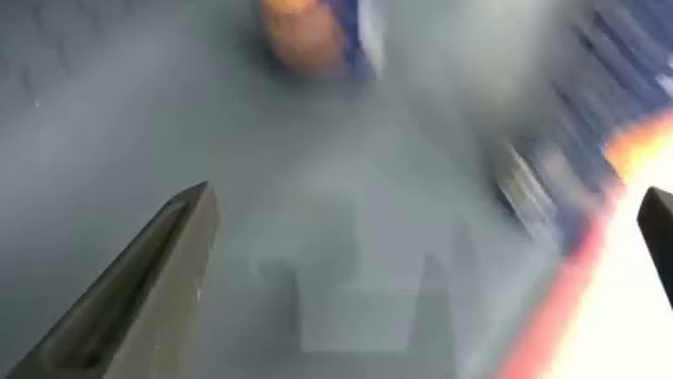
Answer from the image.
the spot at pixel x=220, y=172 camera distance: 30.7cm
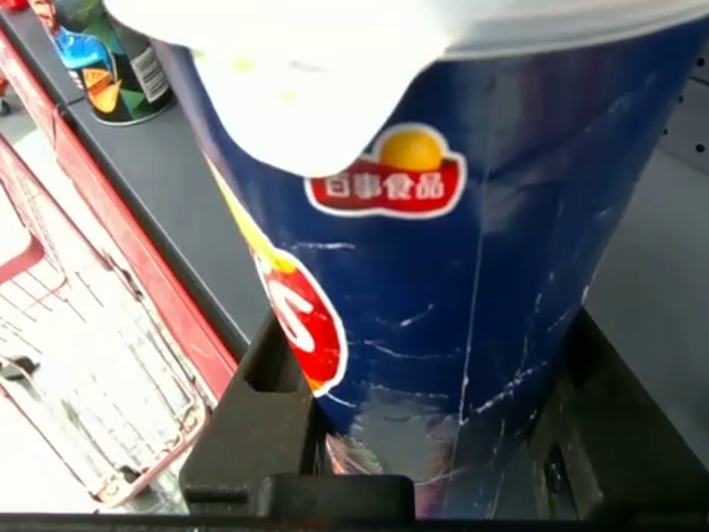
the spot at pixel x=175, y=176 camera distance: 34.3cm
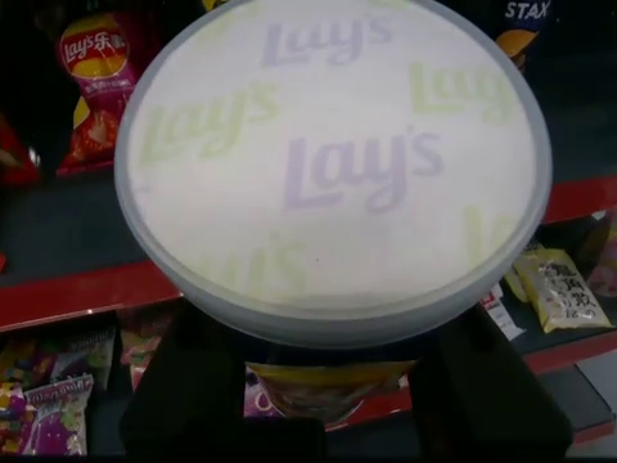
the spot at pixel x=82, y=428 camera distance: 63.3cm
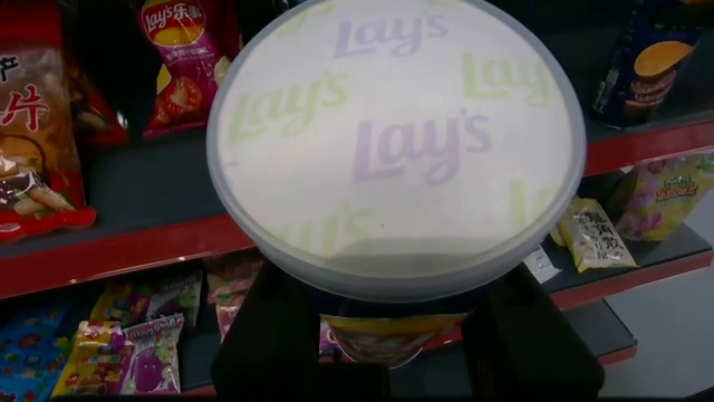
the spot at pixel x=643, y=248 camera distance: 83.0cm
